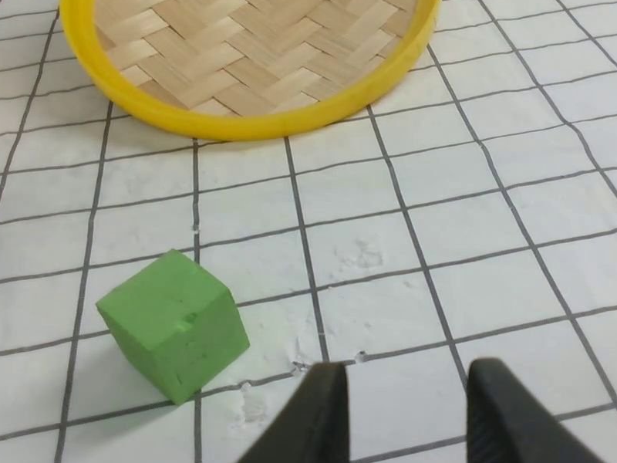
Estimate the distance from the camera to pixel [59, 399]. Answer: ~0.259 meters.
Estimate the distance from the camera to pixel [318, 108]. Answer: ~0.358 meters.
Estimate the distance from the camera to pixel [588, 197]. Answer: ~0.301 meters.
Estimate the distance from the camera to pixel [439, 356]. Answer: ~0.250 meters.
Estimate the distance from the camera to pixel [96, 414]. Answer: ~0.253 meters.
Estimate the distance from the camera to pixel [535, 45]. Answer: ~0.400 meters.
Please determine how far apart pixel [96, 414] and pixel [439, 356] are. Answer: ~0.123 meters.
